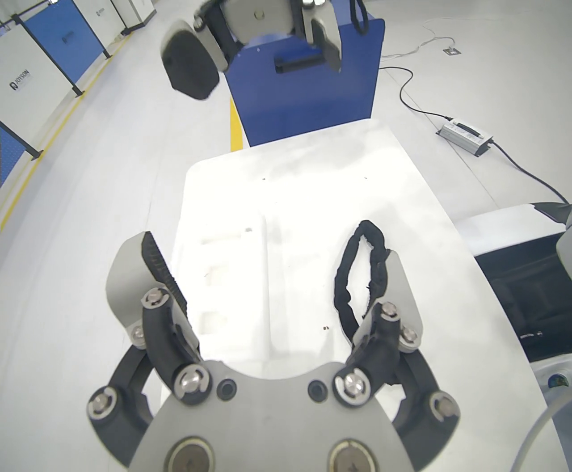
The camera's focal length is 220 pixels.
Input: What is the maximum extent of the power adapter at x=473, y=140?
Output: 0.29 m
